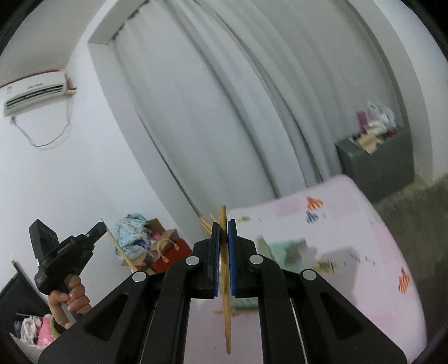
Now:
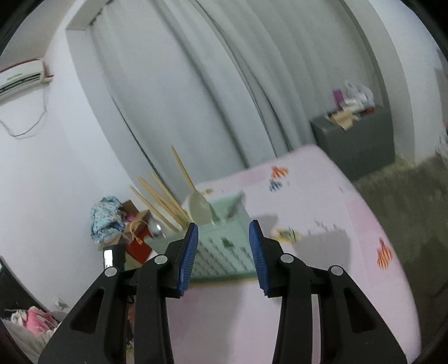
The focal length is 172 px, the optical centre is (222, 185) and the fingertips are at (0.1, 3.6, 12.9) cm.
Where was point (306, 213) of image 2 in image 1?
[342, 245]
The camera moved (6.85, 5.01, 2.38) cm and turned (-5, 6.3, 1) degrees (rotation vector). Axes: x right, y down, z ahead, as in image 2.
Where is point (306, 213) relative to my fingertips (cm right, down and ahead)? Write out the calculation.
Same point in image 1: (342, 245)
Lens distortion: too large to triangulate
Depth ≈ 32.8 cm
Right of the camera ≈ 17.7 cm
Down from the camera ≈ 5.9 cm
From the fingertips = (right, down, depth) − fingertips = (17.7, 5.9, 32.8) − (0.1, 3.6, 12.9) = (17.6, 2.3, 19.9) cm
If I closed now, would that point be between the fingertips? no
